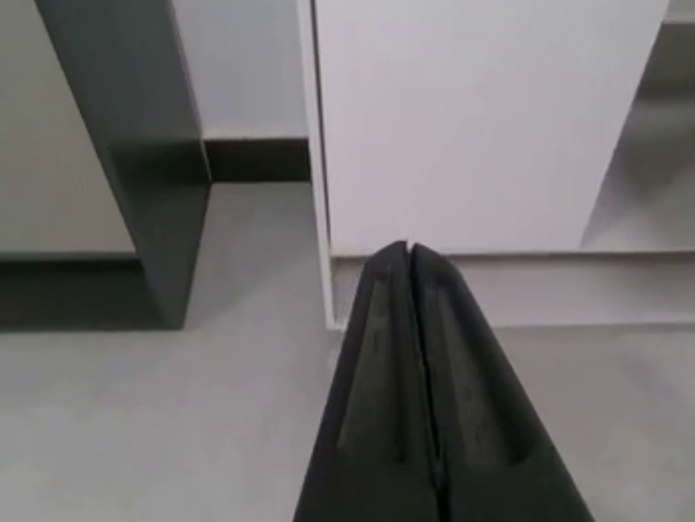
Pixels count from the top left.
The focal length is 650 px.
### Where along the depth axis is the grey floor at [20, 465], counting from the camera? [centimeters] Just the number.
63.0

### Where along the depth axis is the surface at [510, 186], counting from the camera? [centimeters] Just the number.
54.9

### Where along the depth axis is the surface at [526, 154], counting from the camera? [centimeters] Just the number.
52.4

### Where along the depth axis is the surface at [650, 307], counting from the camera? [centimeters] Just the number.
68.9

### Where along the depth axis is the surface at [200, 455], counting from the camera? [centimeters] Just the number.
63.0

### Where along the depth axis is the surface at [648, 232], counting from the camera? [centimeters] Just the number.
61.2

